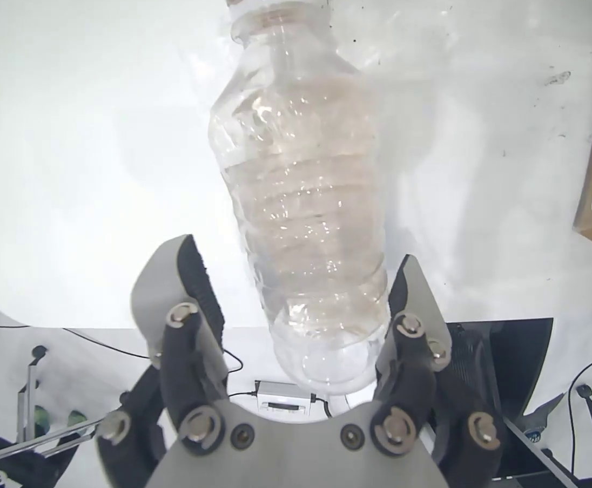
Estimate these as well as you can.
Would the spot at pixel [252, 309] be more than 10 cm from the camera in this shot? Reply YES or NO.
YES.
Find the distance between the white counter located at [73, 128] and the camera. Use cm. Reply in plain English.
The camera is separated from the white counter located at [73, 128] by 14.1 cm.
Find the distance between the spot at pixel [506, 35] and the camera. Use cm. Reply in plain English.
In this image, the depth of the spot at pixel [506, 35] is roughly 10.3 cm.
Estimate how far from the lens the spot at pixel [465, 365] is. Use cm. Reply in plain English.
The camera sees the spot at pixel [465, 365] at a depth of 60.6 cm.
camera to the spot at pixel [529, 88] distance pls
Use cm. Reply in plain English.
By my estimate, the spot at pixel [529, 88] is 11.1 cm from the camera.
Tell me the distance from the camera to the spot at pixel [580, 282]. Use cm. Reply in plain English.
The z-distance from the camera to the spot at pixel [580, 282] is 15.2 cm.
